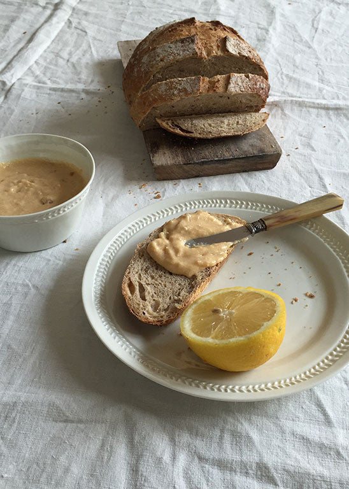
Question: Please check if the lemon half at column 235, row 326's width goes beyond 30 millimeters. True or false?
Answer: true

